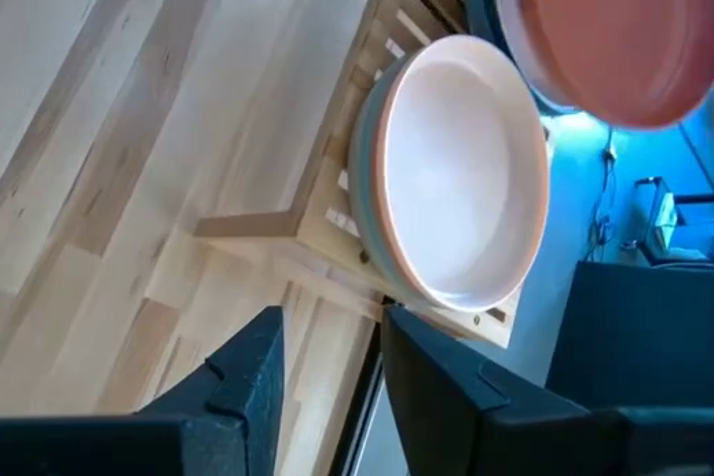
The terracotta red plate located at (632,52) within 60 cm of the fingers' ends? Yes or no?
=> Yes
